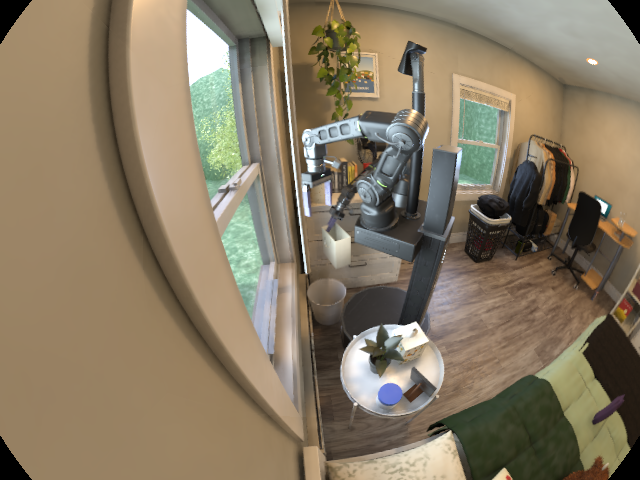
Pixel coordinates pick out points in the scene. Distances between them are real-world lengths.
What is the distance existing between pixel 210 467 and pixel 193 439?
42 millimetres

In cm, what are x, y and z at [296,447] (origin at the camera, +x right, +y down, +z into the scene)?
(-7.1, 63.0, 47.9)

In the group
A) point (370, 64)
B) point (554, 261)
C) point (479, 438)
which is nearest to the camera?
point (479, 438)

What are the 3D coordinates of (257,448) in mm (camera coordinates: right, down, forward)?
(-91, 304, 221)

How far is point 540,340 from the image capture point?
1096mm

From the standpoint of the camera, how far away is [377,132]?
1.680 ft

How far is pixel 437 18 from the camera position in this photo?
1124mm

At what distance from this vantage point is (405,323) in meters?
1.103

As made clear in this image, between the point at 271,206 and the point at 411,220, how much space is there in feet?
2.103

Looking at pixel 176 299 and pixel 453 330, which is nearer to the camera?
pixel 176 299

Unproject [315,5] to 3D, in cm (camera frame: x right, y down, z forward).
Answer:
(-3.6, -185.9, 109.6)

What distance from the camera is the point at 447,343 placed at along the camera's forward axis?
1338mm

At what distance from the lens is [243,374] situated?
21.9 cm

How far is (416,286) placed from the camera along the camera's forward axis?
959 mm

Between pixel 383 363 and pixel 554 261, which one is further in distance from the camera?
pixel 554 261

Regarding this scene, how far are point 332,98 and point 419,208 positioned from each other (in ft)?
3.873

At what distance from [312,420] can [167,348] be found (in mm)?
1062

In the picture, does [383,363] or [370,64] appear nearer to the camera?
[383,363]

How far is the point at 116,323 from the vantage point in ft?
0.266

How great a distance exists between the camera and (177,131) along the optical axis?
131 millimetres

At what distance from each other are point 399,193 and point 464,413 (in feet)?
3.351

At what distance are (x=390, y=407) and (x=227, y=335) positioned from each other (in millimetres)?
755

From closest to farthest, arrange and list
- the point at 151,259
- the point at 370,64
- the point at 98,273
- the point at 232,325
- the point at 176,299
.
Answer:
1. the point at 98,273
2. the point at 151,259
3. the point at 176,299
4. the point at 232,325
5. the point at 370,64
